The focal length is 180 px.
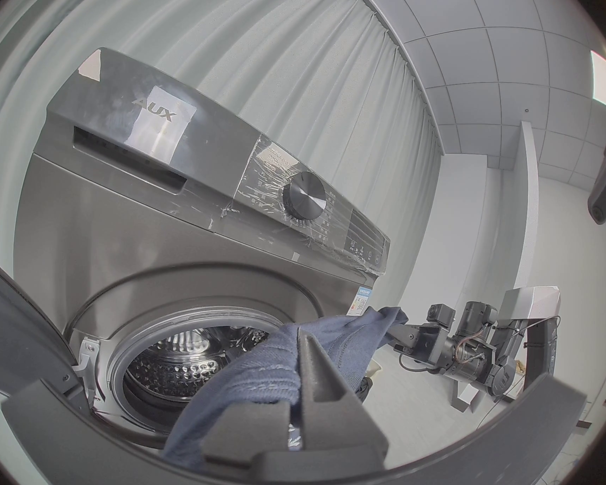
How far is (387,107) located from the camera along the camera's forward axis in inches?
46.40

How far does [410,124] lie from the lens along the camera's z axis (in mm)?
1469

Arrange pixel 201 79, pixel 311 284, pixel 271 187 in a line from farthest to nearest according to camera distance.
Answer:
pixel 201 79 > pixel 311 284 > pixel 271 187

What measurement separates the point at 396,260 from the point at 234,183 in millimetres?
1919

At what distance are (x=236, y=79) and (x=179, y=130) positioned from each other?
26.90 inches

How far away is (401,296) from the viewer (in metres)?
2.172

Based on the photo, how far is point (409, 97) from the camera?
4.560 feet

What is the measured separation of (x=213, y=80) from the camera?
48.0 centimetres

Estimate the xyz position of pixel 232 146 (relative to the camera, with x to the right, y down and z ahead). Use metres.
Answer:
(-0.070, -0.096, 0.161)

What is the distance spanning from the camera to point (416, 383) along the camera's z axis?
4.192 feet

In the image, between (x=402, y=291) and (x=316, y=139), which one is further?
(x=402, y=291)

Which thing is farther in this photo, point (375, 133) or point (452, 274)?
point (452, 274)

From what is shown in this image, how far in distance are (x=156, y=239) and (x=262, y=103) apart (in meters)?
0.759

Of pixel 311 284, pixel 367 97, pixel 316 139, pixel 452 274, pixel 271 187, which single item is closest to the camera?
pixel 271 187

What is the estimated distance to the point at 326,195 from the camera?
260 mm

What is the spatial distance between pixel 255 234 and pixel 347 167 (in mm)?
988

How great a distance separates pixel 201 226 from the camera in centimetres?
16.3

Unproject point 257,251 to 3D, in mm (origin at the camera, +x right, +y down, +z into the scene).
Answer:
(-52, 10, 209)

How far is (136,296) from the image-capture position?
0.475 ft

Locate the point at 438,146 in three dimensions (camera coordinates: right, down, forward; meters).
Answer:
(2.018, -1.382, 2.144)

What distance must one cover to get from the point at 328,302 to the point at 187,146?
310 millimetres

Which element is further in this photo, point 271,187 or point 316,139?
point 316,139

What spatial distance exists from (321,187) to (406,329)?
232 mm
